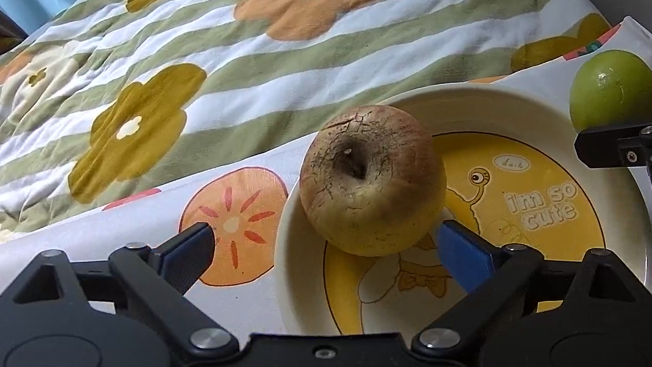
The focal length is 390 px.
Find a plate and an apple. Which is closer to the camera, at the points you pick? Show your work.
Plate: pixel (478, 101), depth ≈ 22.7 cm
Apple: pixel (372, 180), depth ≈ 16.9 cm
Comparison: 16.9 < 22.7
Closer: apple
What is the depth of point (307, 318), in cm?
17.2
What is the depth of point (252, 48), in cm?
63.9
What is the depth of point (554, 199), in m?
0.20
